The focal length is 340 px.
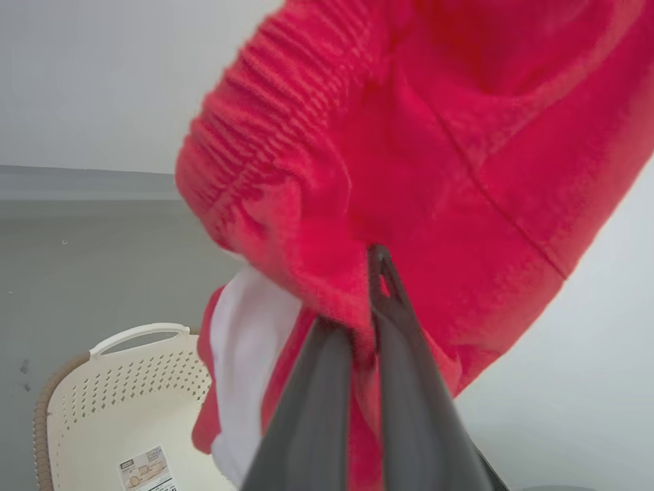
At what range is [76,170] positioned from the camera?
71.8 cm

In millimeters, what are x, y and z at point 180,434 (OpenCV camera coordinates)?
(-234, 302, 529)

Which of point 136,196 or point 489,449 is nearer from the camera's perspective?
point 489,449

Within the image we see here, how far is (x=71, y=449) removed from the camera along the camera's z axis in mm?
451

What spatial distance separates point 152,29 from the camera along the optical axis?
61.5 centimetres

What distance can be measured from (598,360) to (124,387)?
79.5cm

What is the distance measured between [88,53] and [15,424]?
1.892ft

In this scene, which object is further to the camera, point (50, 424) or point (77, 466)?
point (77, 466)

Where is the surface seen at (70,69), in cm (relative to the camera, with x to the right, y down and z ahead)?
(-42.3, -29.0, 59.4)

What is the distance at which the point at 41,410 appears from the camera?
34.8 centimetres

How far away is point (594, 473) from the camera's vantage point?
1.849 ft

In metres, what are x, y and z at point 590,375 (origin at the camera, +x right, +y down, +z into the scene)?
(0.494, 0.241, 0.574)

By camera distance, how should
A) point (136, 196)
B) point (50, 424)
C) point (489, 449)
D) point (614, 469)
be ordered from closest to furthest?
point (50, 424), point (614, 469), point (489, 449), point (136, 196)

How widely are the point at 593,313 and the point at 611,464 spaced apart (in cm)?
28.4

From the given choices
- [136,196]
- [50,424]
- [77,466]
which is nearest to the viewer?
[50,424]

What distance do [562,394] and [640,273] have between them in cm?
26.8

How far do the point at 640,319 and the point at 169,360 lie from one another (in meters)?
0.77

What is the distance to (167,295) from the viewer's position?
28.20 inches

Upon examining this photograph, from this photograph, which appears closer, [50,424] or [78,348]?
[50,424]

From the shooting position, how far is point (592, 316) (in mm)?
576

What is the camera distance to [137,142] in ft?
2.44

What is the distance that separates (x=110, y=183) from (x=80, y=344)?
1.238 feet

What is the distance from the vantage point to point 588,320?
57.9cm
